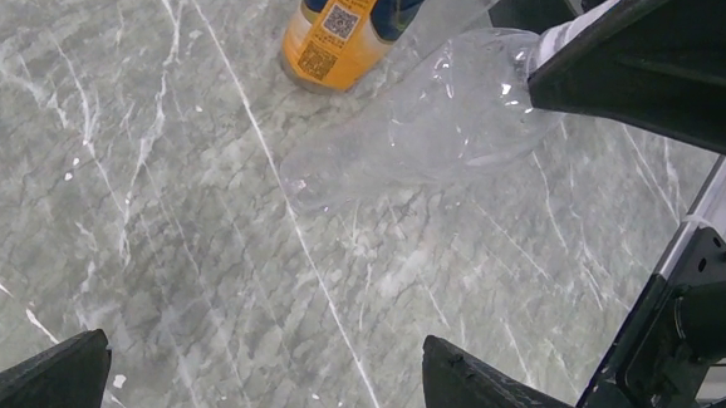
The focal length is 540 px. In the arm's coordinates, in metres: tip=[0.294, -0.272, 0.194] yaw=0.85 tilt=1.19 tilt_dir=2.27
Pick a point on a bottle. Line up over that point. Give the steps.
Bottle: pixel (356, 13)
Going straight down, the gripper lands at: (169, 392)
Offset right in the picture ~ 0.077 m
Offset up in the picture ~ 0.208 m
Picture right, in the arm's axes = (cos(yaw), sin(yaw)) = (cos(0.85), sin(0.85)) = (0.660, 0.751)
Picture up, in the arm's axes = (-sin(yaw), cos(yaw)) = (-0.751, 0.660)
Move = offset right * picture right + offset up * picture up = 0.077 * (0.660, 0.751) + 0.208 * (-0.751, 0.660) = (-0.105, 0.195) m
New position = tip + move = (0.294, -0.272) + (-0.105, 0.195) = (0.189, -0.077) m
Distance to move = sqrt((-0.105)**2 + 0.195**2) = 0.221 m
Lined up before moving (within 0.02 m)? 0.221 >= 0.02, so no
